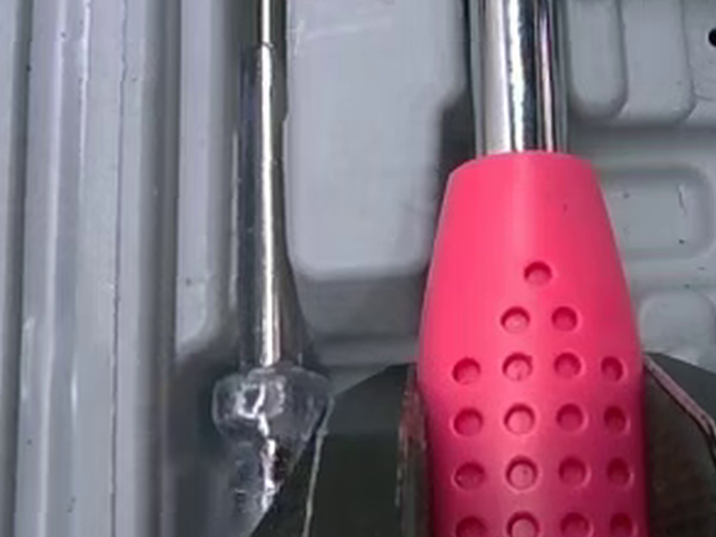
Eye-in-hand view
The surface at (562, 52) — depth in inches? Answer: 4.2
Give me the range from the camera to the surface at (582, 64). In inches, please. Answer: 4.4
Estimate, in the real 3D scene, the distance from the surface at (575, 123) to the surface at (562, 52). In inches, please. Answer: 0.4
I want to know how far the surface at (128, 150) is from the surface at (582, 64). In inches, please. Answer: 2.1
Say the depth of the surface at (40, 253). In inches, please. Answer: 4.3
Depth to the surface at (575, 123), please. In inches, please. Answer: 4.5
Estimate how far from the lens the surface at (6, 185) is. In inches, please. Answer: 4.4
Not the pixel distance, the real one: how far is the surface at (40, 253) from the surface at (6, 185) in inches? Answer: 0.3
